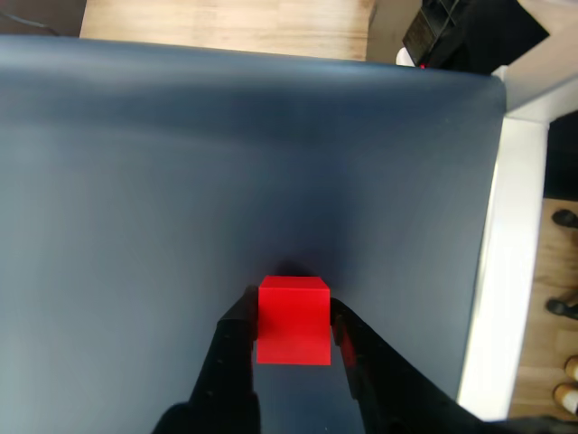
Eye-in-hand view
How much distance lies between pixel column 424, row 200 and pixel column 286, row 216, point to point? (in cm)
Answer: Around 9.8 cm.
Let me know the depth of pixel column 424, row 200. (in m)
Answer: Around 0.157 m.
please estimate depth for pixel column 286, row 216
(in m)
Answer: Around 0.156 m.
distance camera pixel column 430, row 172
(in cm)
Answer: Around 15.6 cm.
